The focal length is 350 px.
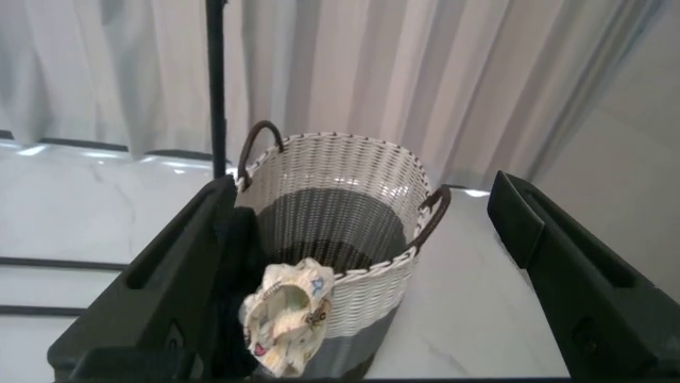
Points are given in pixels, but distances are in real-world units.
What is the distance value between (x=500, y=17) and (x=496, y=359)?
1.02 meters

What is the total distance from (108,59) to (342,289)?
49.69 inches

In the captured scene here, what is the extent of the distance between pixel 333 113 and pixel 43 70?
1.06 metres

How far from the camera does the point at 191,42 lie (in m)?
1.20

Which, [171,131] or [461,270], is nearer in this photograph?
[461,270]

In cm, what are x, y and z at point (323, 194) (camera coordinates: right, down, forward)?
(-3.1, 0.3, 82.7)

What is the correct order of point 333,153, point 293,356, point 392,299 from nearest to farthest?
point 293,356 < point 392,299 < point 333,153

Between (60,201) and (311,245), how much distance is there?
0.82m

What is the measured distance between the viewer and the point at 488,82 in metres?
1.26

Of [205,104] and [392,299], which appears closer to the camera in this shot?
[392,299]

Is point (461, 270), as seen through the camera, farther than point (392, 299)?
Yes

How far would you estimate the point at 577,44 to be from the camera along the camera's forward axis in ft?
3.94

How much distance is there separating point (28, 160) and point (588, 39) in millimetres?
2018

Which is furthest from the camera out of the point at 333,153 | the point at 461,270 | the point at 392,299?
the point at 461,270

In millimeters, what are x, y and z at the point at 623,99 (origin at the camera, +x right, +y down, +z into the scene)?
(814, -266, 954)

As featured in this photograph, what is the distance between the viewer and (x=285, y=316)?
34.9cm

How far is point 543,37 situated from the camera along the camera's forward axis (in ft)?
3.85

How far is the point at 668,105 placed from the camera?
840mm

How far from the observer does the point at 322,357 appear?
1.794 ft

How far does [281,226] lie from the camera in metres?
0.79

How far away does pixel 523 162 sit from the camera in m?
1.46

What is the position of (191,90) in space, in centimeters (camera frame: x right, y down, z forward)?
(-54.9, -38.7, 129.3)

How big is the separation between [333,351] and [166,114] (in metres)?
1.17
